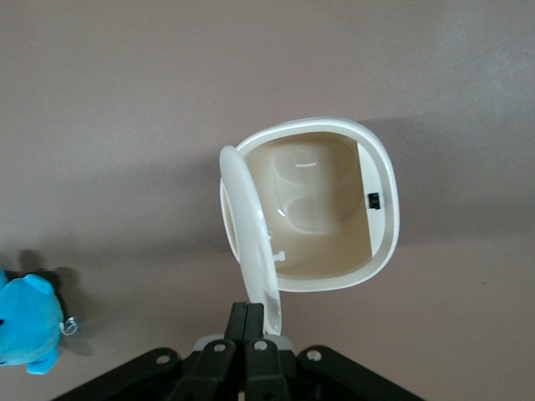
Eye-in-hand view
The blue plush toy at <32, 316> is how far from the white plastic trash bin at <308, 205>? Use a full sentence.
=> Taking depth into account, the white plastic trash bin at <308, 205> and the blue plush toy at <32, 316> are 42.2 centimeters apart.
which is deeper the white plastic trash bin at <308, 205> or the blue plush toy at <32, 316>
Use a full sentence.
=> Measured from the camera, the farther of the white plastic trash bin at <308, 205> and the blue plush toy at <32, 316> is the blue plush toy.
